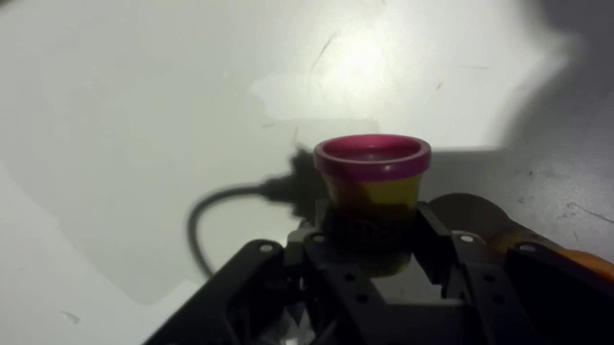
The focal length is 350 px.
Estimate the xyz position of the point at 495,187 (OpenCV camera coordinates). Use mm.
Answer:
(100, 6, 189)

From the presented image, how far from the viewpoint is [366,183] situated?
139 mm

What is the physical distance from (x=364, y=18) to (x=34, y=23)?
0.205 m

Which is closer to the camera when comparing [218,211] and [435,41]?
[435,41]

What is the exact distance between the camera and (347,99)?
19.4 cm

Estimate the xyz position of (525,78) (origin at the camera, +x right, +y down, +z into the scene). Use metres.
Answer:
(0.109, -0.049, 0.178)

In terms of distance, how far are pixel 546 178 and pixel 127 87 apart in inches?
9.61

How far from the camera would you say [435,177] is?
193mm

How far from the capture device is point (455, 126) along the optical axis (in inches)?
7.36

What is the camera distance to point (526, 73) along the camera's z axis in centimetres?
17.7

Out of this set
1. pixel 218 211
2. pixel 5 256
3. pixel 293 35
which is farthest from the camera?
pixel 5 256

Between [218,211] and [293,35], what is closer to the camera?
[293,35]

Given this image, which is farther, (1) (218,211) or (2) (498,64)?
(1) (218,211)

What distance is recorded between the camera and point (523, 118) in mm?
181

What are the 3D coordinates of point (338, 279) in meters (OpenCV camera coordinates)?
(0.008, 0.028, 0.096)

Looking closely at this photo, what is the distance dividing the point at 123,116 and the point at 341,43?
0.141 metres

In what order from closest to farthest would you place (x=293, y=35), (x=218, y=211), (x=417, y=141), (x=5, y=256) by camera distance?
1. (x=417, y=141)
2. (x=293, y=35)
3. (x=218, y=211)
4. (x=5, y=256)

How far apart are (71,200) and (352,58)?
0.676 feet

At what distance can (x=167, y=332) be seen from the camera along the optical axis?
8.3 centimetres

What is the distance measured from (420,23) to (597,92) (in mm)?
92

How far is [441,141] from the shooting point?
19.0cm

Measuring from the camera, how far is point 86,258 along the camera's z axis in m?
0.243

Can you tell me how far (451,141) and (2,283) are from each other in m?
0.328
